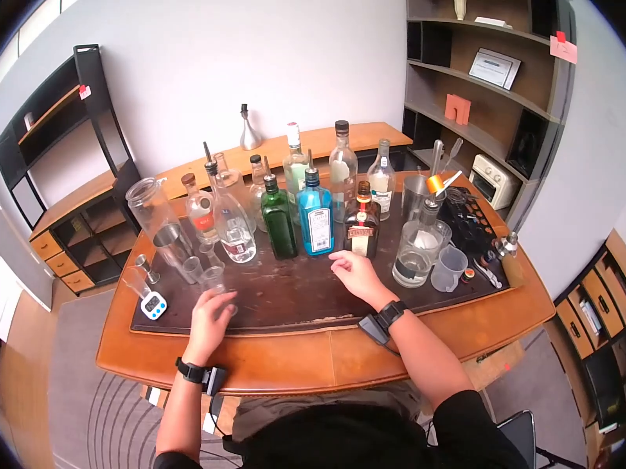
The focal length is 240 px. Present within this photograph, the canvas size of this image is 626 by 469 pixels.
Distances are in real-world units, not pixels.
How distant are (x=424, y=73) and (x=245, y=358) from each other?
1.99m

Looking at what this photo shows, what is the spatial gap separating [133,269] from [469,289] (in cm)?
91.3

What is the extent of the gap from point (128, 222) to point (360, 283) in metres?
1.48

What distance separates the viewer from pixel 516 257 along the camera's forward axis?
0.52 metres

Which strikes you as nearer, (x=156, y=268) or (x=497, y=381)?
(x=156, y=268)

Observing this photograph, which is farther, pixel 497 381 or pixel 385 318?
pixel 497 381

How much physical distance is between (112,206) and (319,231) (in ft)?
4.40

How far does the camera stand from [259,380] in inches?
16.45

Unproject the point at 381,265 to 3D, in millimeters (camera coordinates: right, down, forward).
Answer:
(175, 79, 596)

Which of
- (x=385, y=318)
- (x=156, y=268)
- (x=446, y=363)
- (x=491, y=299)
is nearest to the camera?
(x=446, y=363)

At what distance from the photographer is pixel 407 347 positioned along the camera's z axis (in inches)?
14.96

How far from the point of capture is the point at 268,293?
56.7 cm

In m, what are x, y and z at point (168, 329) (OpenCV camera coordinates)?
(-0.379, 0.244, 0.513)

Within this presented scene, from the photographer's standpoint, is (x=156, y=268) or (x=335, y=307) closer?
(x=335, y=307)

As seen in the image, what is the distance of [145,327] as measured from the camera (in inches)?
19.45

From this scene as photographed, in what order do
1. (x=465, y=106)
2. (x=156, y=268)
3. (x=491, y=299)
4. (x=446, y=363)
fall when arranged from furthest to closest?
(x=465, y=106)
(x=156, y=268)
(x=491, y=299)
(x=446, y=363)

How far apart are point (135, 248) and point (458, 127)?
189.3 cm

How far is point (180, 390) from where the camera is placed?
12.90 inches

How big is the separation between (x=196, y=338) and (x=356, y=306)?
1.137 ft

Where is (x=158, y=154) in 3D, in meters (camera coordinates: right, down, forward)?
(-1.177, -0.620, 1.491)

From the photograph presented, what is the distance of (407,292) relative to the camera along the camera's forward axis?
0.53 m

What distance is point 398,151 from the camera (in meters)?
1.59

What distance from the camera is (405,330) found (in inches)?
15.52
